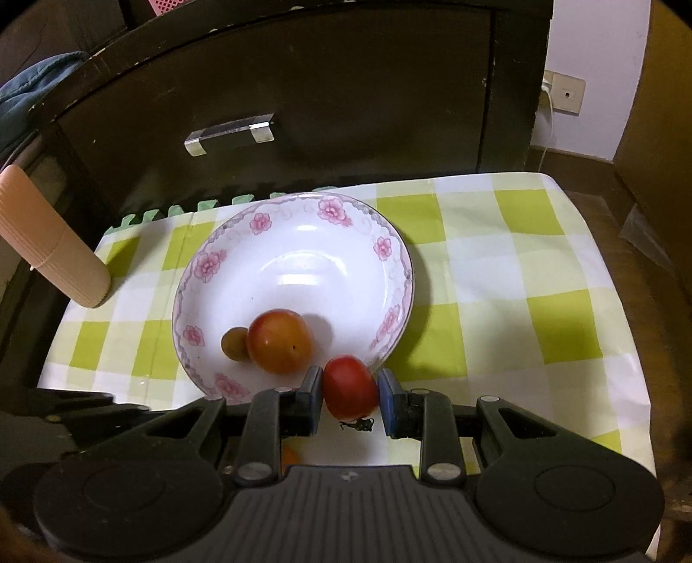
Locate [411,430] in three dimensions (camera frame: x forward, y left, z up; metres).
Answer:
(0.100, -0.021, -0.043)

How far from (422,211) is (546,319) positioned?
142 mm

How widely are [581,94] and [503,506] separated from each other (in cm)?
80.5

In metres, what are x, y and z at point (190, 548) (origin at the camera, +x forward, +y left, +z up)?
(0.034, 0.024, -0.037)

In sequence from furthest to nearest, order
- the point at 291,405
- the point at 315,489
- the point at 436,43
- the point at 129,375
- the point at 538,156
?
the point at 538,156 → the point at 129,375 → the point at 436,43 → the point at 291,405 → the point at 315,489

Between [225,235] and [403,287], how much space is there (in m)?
0.163

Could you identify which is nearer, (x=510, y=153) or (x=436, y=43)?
(x=436, y=43)

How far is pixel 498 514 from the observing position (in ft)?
0.138

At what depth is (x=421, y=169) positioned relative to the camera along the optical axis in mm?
289

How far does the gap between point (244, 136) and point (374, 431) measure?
0.856 ft

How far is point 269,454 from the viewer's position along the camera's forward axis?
6.3 cm

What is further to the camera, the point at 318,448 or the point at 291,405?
the point at 318,448

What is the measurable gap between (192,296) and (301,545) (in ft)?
0.800

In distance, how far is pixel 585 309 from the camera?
203 millimetres

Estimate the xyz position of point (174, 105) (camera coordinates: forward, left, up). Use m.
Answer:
(0.232, 0.166, 0.186)

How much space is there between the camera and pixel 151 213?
1.150 feet

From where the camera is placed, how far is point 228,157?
0.951 feet

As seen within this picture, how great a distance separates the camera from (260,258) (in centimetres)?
27.4

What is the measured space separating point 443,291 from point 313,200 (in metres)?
0.133

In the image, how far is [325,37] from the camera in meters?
0.184

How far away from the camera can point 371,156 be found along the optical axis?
282 mm

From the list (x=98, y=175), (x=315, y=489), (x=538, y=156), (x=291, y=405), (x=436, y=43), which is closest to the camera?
(x=315, y=489)

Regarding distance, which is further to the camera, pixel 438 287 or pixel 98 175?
pixel 98 175
